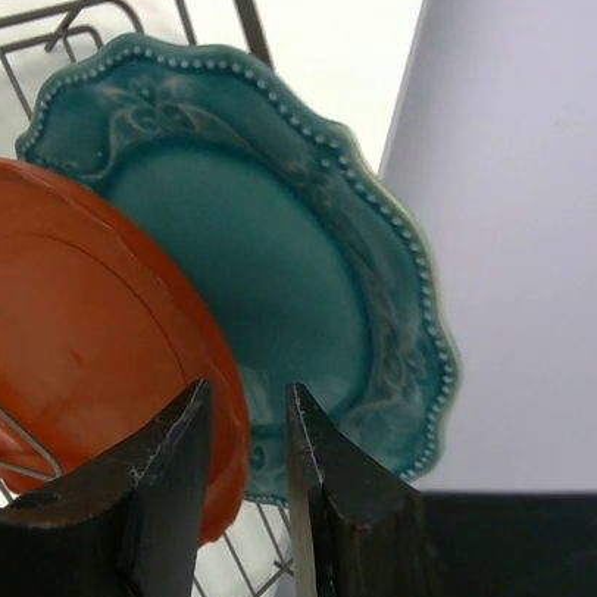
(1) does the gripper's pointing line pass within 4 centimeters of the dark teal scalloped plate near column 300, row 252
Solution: yes
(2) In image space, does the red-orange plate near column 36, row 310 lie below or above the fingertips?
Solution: Above.
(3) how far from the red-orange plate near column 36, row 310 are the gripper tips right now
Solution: approx 106 millimeters
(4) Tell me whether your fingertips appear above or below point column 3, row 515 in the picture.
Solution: Above.
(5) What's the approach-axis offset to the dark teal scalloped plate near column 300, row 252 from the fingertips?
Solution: Roughly 65 millimeters.
